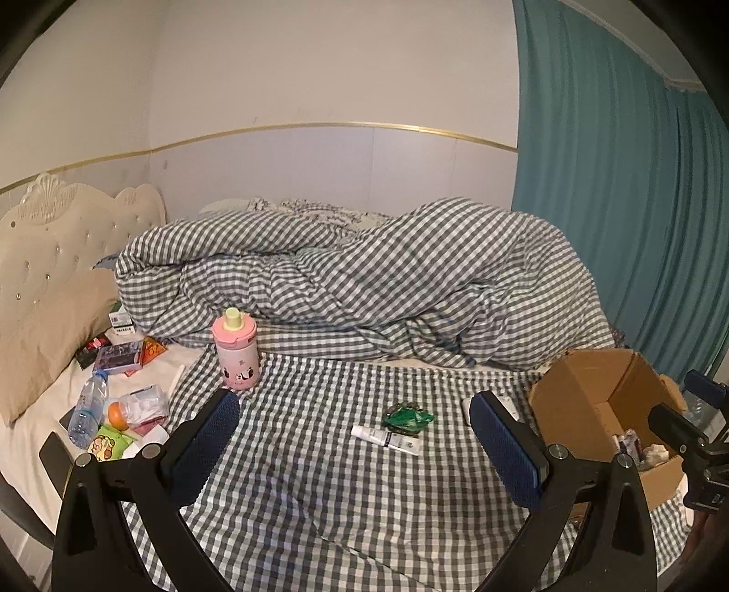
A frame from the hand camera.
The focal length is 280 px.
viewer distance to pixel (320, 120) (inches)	43
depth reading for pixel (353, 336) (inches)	23
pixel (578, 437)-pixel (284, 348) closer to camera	pixel (578, 437)
